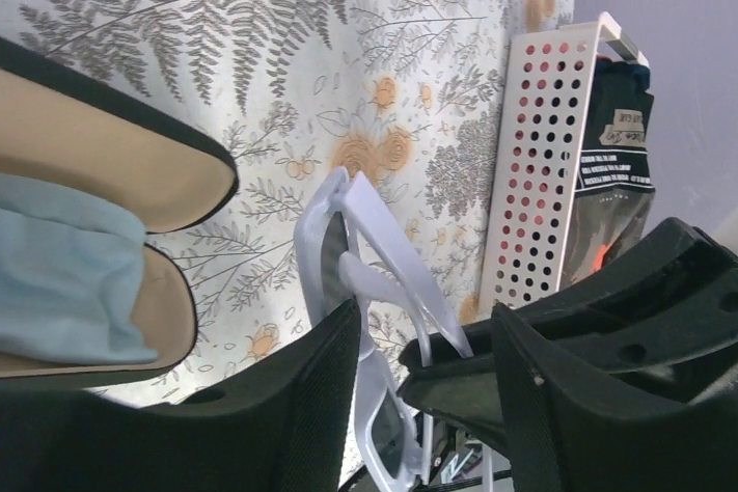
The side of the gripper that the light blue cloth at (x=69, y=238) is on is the left.
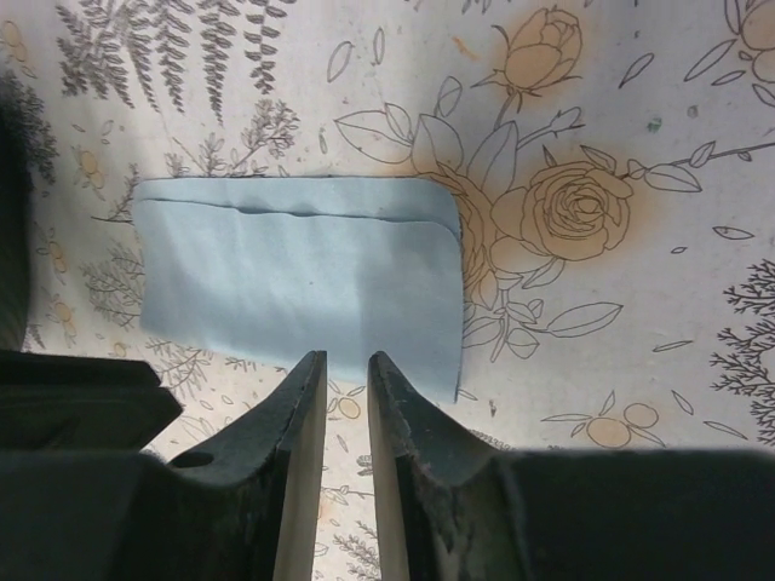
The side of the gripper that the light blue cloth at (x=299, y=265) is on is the left.
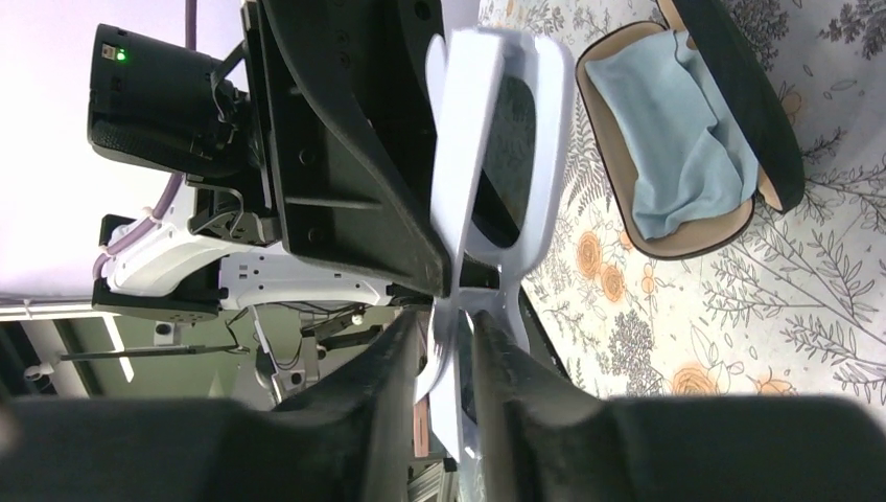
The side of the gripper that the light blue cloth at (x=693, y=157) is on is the right.
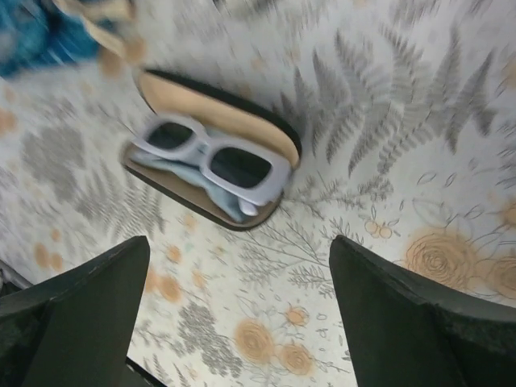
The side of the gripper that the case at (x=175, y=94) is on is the left.
